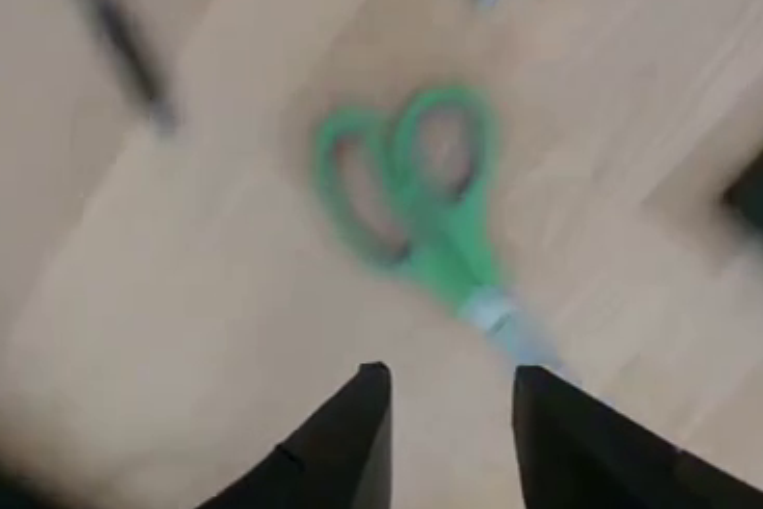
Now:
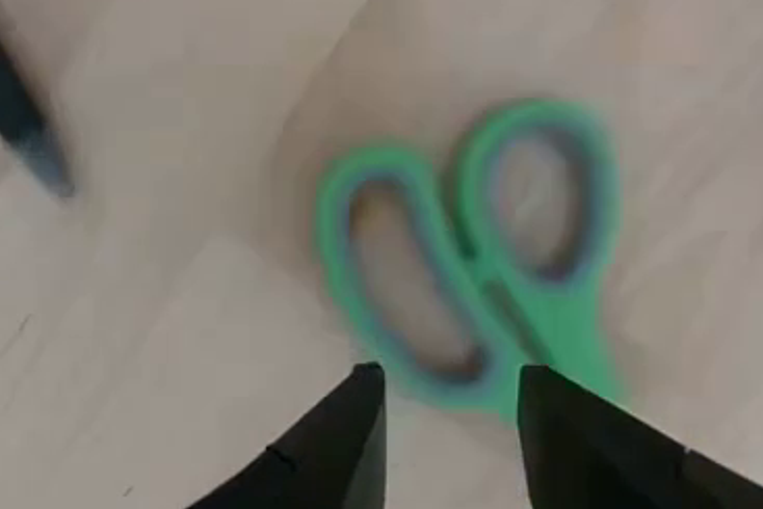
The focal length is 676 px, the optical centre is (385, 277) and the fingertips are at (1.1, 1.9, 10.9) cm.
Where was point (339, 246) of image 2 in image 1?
[324, 174]
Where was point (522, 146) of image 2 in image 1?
[438, 117]
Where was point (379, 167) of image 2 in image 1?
[348, 128]
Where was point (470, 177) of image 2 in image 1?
[405, 135]
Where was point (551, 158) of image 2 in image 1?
[457, 125]
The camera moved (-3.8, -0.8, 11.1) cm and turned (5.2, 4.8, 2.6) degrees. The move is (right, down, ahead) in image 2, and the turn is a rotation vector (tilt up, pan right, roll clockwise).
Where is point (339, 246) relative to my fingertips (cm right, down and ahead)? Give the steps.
Match in image 1: (324, 174)
Lens distortion: small
With the camera's turn undone = (324, 174) rotated by (-5.2, -4.8, -2.6) degrees = (264, 239)
Shift in x = 264 - 339 = -75 px
Pixels from centre = 264 - 385 = -121 px
Depth = (focal length * move right - pixels from centre * move ahead) / shift = (676 * (-3.8) - (-121) * 11.1) / (-75) = (-2568.8 - (-1343.1)) / (-75) = -1225.7 / (-75) = 16.3 cm
Right of the camera = (x - centre x) * depth / focal length = (339 - 385) * 16.3 / 676 = -1.1 cm
Down from the camera = (y - centre y) * depth / focal length = (246 - 277) * 16.3 / 676 = -0.7 cm
Offset = (right, down, depth) - fingertips = (-1.1, -0.7, 16.3) - (1.1, 1.9, 10.9) = (-2.2, -2.6, 5.4) cm
Between the fingers? no
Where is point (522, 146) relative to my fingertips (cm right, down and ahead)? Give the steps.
Match in image 1: (438, 117)
Lens distortion: small
With the camera's turn undone = (438, 117) rotated by (-5.2, -4.8, -2.6) degrees = (375, 180)
Shift in x = 375 - 522 = -147 px
Pixels from centre = 375 - 385 = -10 px
Depth = (focal length * move right - pixels from centre * move ahead) / shift = (676 * (-3.8) - (-10) * 11.1) / (-147) = (-2568.8 - (-111)) / (-147) = -2457.8 / (-147) = 16.7 cm
Right of the camera = (x - centre x) * depth / focal length = (522 - 385) * 16.7 / 676 = 3.4 cm
Down from the camera = (y - centre y) * depth / focal length = (146 - 277) * 16.7 / 676 = -3.2 cm
Offset = (right, down, depth) - fingertips = (3.4, -3.2, 16.7) - (1.1, 1.9, 10.9) = (2.3, -5.1, 5.8) cm
Between the fingers? no
